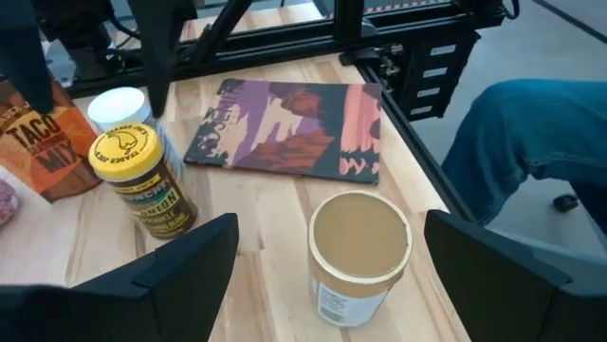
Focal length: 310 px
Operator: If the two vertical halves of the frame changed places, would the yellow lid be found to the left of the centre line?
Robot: no
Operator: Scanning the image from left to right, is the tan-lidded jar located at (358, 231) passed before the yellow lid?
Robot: no
